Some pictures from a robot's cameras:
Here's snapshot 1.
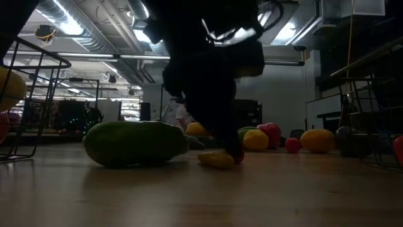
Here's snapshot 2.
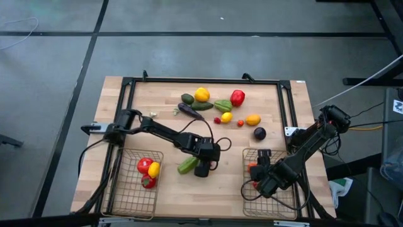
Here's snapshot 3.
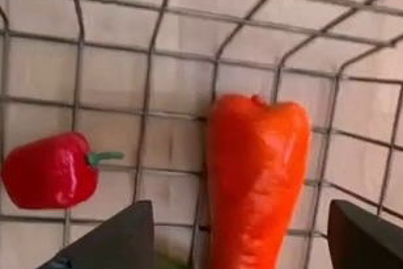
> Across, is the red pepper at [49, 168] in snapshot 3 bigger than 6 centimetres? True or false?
false
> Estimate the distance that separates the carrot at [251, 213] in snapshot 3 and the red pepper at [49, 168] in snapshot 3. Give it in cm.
~8.0 centimetres
